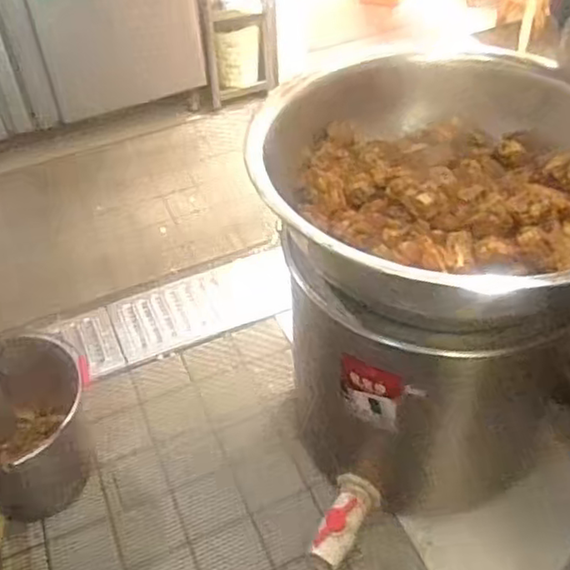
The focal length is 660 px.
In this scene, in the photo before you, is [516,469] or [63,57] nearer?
[516,469]

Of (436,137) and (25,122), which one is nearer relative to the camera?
(436,137)

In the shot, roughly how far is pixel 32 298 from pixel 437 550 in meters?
1.452

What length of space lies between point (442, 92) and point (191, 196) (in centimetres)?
131.1

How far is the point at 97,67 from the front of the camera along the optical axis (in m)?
2.540

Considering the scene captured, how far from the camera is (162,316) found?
2073 millimetres

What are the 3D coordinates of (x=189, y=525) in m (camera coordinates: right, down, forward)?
(-0.225, 0.563, 1.580)

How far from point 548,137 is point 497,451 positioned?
673 millimetres

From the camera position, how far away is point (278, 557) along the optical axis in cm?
151.6

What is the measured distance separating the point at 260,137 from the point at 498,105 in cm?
53.1

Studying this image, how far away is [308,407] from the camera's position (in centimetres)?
149.0

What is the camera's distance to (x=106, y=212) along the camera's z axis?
238.5cm

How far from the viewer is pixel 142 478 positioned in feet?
5.402

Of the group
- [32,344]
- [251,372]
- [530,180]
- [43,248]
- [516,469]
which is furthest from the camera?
[43,248]

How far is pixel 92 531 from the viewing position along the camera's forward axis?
1.565 m

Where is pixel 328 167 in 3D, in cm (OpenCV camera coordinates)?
(9.3, -25.3, 140.1)

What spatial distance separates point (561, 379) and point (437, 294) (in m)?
0.661

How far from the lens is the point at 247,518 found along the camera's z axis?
1.585m

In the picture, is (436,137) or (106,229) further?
(106,229)

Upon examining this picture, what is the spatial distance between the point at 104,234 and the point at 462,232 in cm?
149.4

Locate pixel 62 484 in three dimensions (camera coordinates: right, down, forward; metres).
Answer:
(-0.531, 0.475, 1.592)

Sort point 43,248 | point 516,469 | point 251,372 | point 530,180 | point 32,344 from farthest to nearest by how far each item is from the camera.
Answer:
point 43,248
point 251,372
point 32,344
point 516,469
point 530,180

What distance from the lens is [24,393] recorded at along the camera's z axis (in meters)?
1.672
